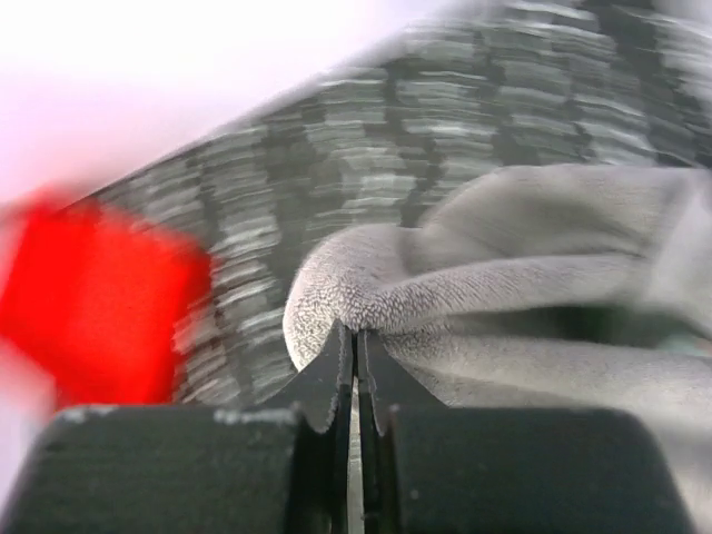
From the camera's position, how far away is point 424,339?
157mm

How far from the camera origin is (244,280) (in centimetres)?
66.8

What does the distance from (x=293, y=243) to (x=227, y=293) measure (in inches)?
5.44

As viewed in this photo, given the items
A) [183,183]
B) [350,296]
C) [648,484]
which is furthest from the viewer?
[183,183]

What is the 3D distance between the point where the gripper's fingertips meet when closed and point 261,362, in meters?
0.512

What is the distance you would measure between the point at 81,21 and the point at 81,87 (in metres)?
0.124

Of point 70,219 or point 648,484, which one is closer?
point 648,484

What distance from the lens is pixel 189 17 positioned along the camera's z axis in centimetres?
49.7

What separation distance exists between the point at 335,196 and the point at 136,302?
35.5cm

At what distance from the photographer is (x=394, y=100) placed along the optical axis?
602 mm

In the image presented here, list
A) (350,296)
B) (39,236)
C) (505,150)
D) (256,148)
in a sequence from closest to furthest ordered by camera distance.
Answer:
(350,296) → (505,150) → (256,148) → (39,236)

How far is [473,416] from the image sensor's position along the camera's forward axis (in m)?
0.034

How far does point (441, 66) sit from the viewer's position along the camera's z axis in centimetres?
57.9

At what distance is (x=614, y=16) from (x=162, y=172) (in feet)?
2.383

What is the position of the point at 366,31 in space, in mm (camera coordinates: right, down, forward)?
(8, -305, 550)

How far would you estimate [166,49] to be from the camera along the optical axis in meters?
0.539

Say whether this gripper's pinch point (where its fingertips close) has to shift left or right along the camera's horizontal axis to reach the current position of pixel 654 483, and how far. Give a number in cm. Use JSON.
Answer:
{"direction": "right", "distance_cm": 2.3}

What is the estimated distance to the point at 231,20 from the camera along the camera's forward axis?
507 mm

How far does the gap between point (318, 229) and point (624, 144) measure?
15.25 inches

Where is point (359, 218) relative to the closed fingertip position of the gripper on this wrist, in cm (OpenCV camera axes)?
(0.1, -9.2, 44.6)

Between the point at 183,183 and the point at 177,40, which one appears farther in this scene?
the point at 183,183

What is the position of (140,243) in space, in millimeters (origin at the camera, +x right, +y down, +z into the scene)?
(-352, -46, 695)

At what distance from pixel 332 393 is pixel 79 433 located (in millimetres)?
55

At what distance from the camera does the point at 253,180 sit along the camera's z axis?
2.274ft

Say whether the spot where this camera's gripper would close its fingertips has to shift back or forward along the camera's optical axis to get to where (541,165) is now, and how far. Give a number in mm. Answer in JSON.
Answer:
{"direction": "forward", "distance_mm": 351}

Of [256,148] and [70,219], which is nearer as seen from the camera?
[256,148]

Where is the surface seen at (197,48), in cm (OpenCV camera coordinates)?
(-20.5, -28.1, 54.3)
